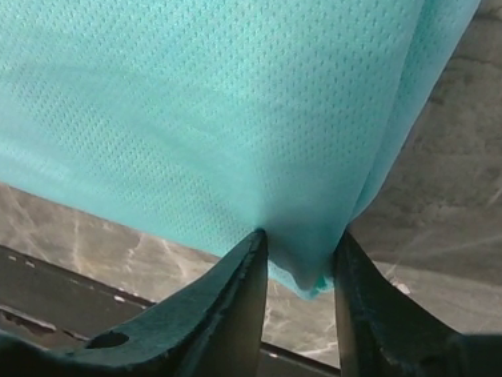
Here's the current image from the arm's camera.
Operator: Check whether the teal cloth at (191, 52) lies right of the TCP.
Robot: nope
